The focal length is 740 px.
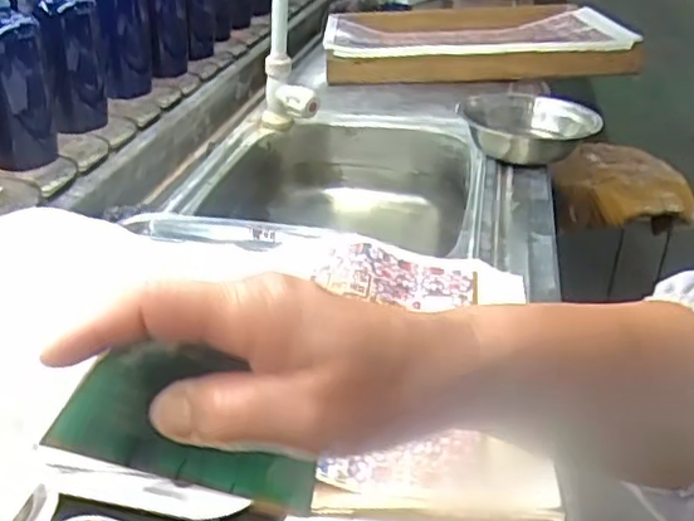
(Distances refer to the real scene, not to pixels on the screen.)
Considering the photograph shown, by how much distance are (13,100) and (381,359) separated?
75.6 cm

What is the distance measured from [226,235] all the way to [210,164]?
236 mm

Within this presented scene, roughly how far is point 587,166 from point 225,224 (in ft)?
3.81

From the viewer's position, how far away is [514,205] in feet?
2.67

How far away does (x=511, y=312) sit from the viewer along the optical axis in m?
0.29

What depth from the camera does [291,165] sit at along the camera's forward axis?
41.27 inches

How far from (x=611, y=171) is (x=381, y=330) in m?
1.51

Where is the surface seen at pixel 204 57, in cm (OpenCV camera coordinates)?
(-25.9, -36.8, 132.5)

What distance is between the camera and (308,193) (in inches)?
40.69

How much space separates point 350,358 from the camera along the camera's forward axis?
0.23 meters

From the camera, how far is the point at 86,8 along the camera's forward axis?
3.095ft

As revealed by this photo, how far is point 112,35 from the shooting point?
1.04 meters

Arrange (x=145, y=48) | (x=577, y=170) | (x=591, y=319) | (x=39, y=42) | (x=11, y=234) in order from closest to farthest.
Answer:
(x=591, y=319) → (x=11, y=234) → (x=39, y=42) → (x=145, y=48) → (x=577, y=170)

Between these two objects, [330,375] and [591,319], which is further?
[591,319]

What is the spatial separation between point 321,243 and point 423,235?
366mm

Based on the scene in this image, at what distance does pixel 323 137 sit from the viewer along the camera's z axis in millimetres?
1086

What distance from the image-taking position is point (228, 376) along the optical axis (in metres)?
0.24

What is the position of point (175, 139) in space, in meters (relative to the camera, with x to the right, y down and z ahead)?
(-0.230, -0.162, 0.978)

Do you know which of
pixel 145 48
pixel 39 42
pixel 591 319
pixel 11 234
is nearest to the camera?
pixel 591 319

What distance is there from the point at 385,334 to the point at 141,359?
0.269ft

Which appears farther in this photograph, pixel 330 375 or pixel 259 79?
pixel 259 79

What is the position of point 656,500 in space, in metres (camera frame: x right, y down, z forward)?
(0.129, 0.100, 0.324)

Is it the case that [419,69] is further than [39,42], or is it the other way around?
[419,69]
